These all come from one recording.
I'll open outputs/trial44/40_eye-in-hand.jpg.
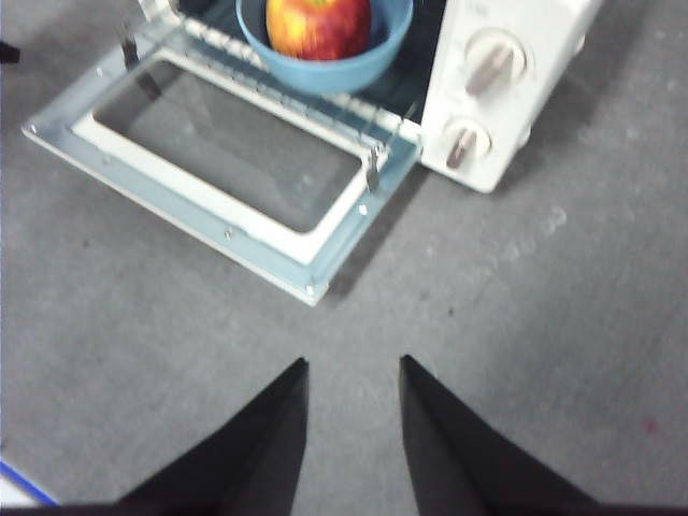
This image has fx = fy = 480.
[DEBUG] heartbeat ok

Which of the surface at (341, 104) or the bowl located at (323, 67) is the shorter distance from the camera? The bowl located at (323, 67) is in front.
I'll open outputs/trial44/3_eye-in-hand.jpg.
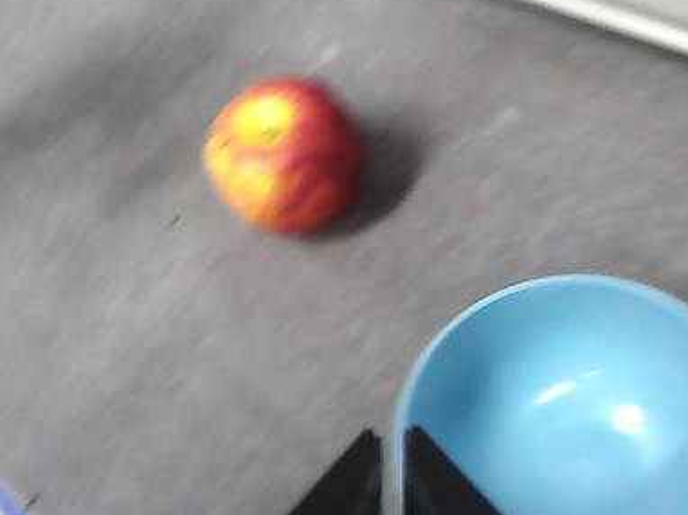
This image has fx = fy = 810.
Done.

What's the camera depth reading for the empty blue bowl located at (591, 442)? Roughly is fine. Approximately 31 centimeters.
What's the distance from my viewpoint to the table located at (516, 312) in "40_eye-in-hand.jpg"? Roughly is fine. 38 centimeters from the camera.
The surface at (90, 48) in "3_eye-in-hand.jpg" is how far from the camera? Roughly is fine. About 56 centimeters.
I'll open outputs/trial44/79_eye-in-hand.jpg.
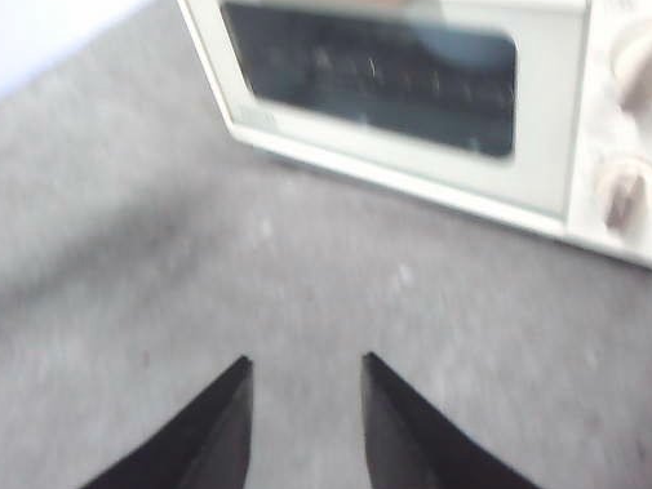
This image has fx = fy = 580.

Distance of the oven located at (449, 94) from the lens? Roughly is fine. Somewhere near 35 centimeters.
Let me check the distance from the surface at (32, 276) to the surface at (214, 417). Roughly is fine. They're about 45 centimeters apart.
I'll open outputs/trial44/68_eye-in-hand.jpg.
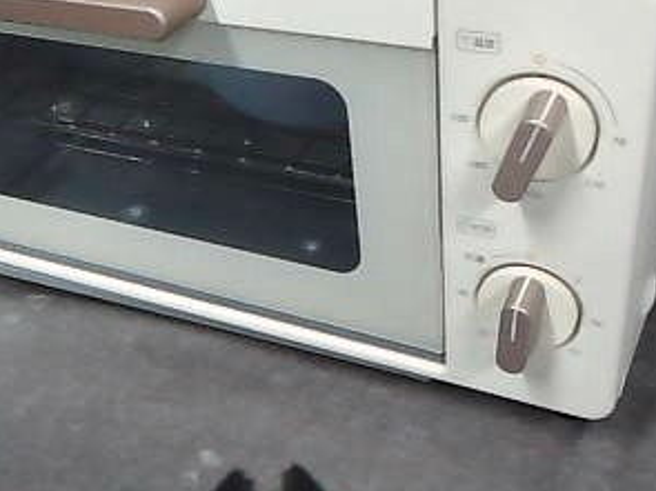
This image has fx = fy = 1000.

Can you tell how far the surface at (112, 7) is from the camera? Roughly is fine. 32 centimeters, roughly.
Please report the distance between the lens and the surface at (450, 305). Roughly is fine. Roughly 37 centimeters from the viewpoint.
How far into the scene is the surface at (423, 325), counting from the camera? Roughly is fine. The surface at (423, 325) sits about 39 centimeters away.
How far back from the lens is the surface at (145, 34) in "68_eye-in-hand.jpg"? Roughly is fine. 32 centimeters.
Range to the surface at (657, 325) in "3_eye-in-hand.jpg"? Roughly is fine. Its depth is about 29 centimeters.
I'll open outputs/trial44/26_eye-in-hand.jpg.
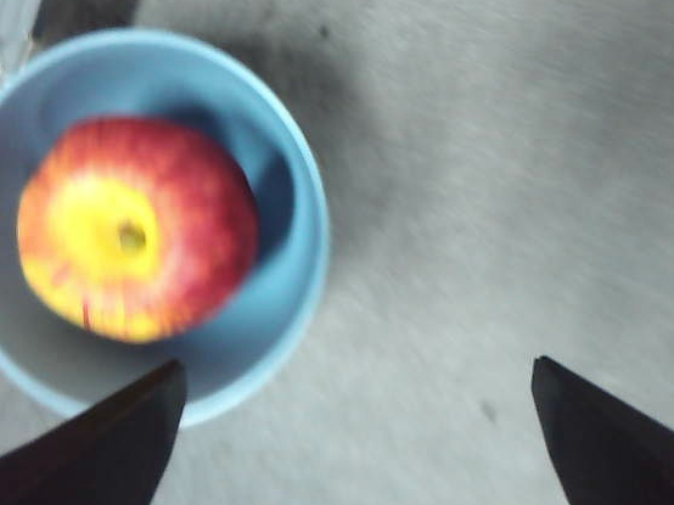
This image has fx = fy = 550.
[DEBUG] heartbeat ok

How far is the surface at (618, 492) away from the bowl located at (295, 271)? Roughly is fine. roughly 12 centimeters
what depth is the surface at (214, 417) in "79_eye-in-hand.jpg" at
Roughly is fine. Approximately 9 centimeters.
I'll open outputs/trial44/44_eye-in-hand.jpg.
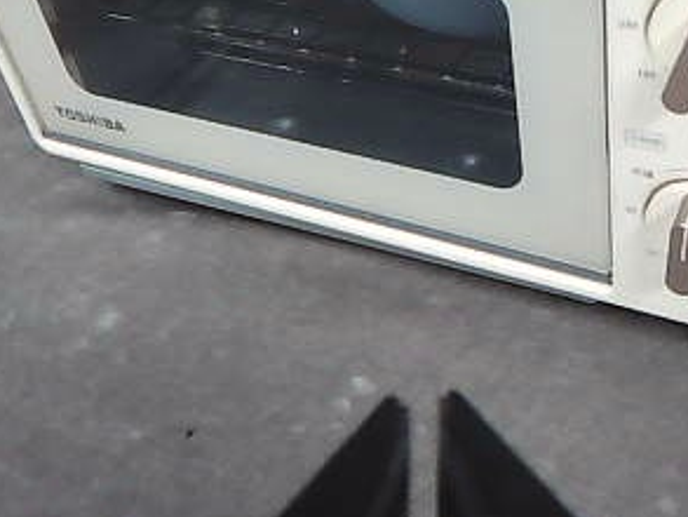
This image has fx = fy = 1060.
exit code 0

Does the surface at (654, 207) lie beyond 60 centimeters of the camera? No
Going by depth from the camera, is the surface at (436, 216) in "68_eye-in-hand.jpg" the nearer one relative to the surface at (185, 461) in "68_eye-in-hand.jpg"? Yes
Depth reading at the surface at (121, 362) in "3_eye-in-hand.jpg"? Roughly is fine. The depth is 41 centimeters.
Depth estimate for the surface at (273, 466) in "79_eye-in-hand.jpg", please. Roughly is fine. Maybe 33 centimeters.
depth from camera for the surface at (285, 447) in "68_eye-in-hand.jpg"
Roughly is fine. Close to 42 centimeters.
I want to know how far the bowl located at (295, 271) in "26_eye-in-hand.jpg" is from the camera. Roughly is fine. That's 19 centimeters.
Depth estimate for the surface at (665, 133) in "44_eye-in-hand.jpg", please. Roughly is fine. About 33 centimeters.
